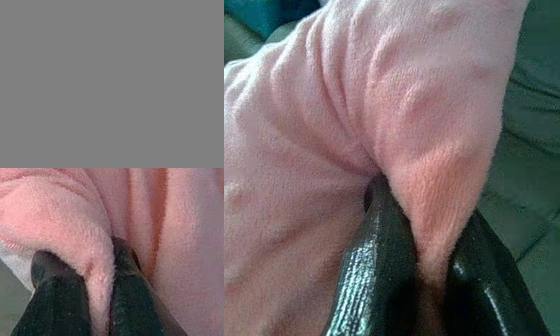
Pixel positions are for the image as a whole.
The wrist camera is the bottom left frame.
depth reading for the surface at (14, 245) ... 3.7 inches
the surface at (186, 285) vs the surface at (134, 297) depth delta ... 1.0 inches
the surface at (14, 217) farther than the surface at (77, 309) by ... 1.0 inches
